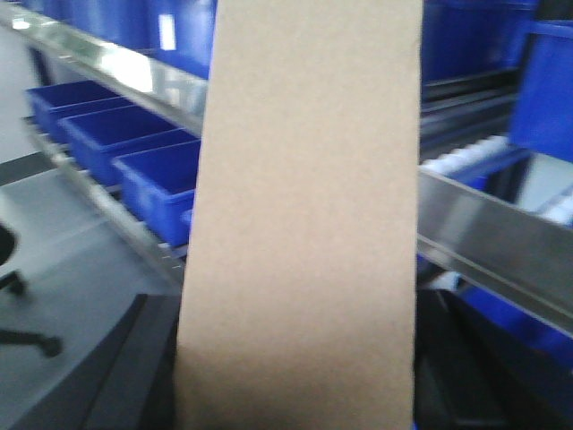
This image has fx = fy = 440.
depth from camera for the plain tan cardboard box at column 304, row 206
Around 9.2 centimetres.
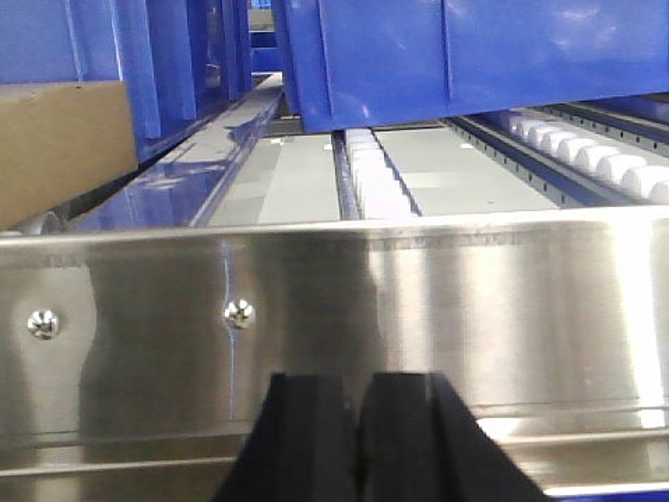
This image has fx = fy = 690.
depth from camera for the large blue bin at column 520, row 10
Around 56.8 centimetres.
